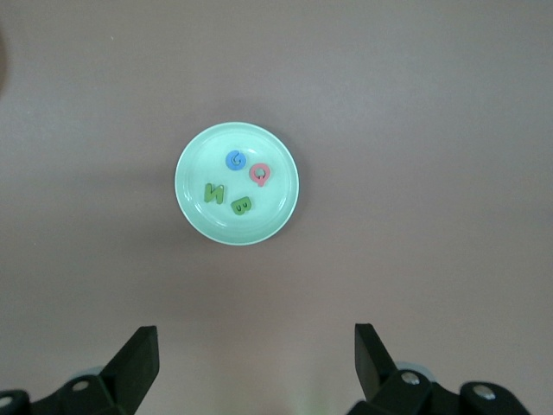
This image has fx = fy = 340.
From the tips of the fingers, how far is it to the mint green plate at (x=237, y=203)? About 0.404 meters.
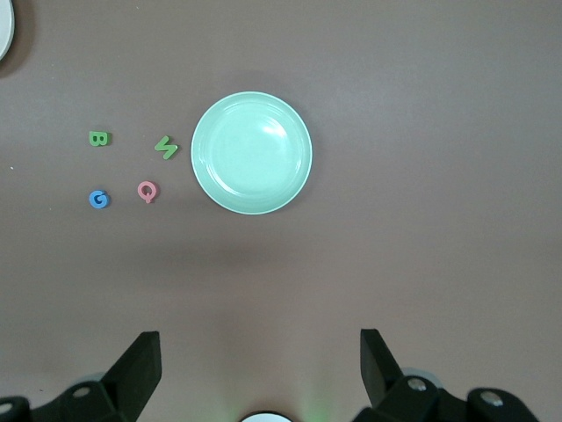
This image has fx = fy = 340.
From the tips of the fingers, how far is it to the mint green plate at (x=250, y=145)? About 0.446 meters.
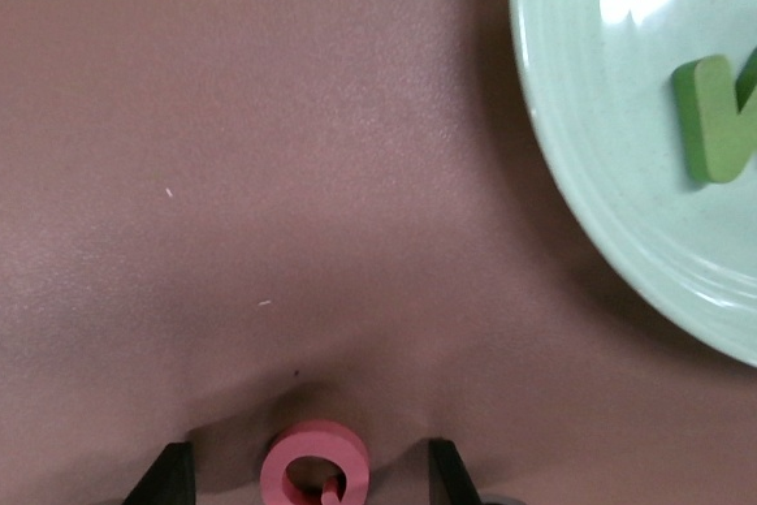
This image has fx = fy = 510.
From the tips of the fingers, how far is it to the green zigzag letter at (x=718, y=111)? About 0.151 meters.
